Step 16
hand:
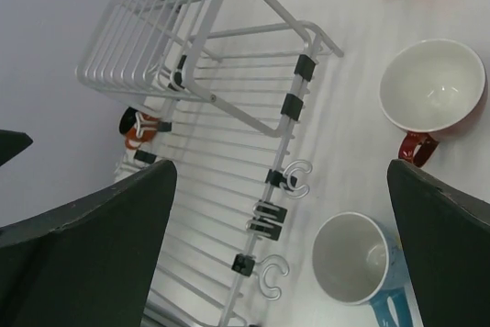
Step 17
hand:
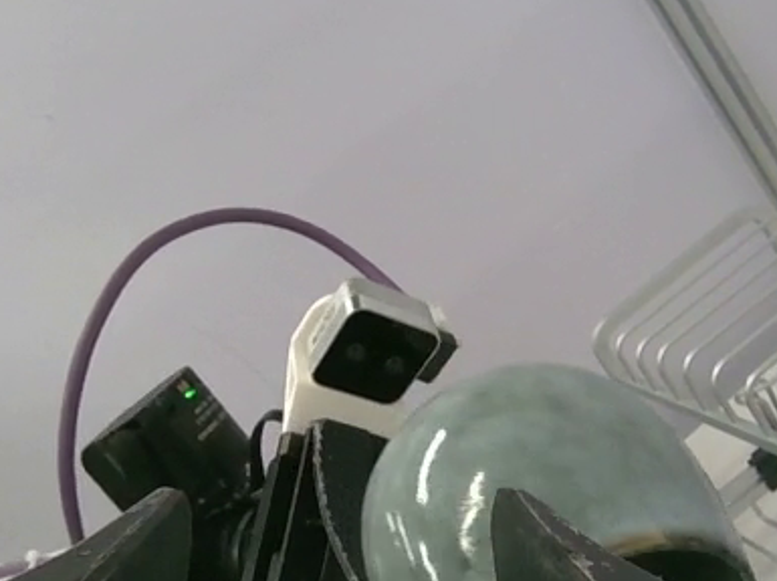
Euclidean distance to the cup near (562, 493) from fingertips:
0.055 metres.
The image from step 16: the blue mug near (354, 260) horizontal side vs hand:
Right.
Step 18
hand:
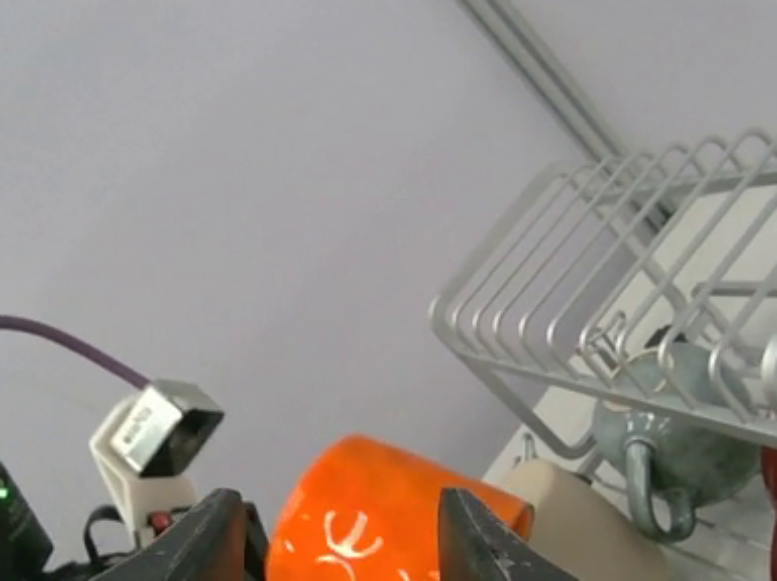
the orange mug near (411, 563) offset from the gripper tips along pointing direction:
0.057 metres.
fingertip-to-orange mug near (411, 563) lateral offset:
Right by 0.023 metres.
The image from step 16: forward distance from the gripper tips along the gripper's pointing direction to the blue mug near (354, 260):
0.050 metres.
